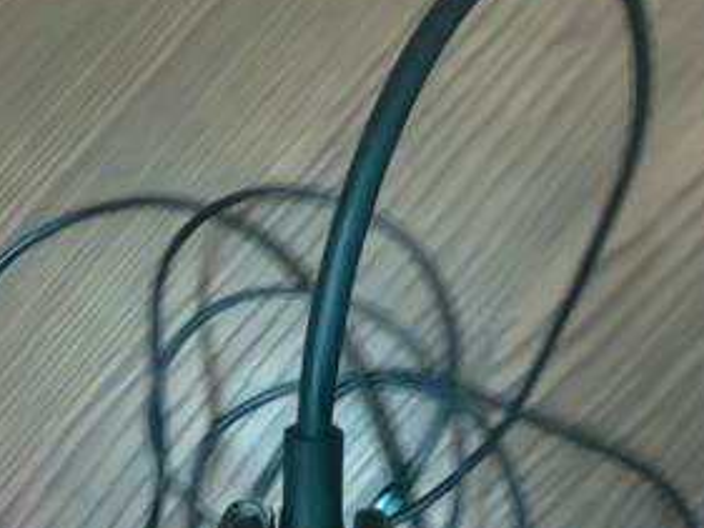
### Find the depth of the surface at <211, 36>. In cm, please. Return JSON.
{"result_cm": 39.0}

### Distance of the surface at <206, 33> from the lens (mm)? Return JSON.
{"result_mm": 390}

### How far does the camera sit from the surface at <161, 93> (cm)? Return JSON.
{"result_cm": 38.7}

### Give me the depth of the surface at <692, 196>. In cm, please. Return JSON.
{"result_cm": 34.6}

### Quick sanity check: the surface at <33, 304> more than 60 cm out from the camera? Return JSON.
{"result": false}

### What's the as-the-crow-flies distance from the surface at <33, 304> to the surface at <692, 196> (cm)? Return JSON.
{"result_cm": 29.8}

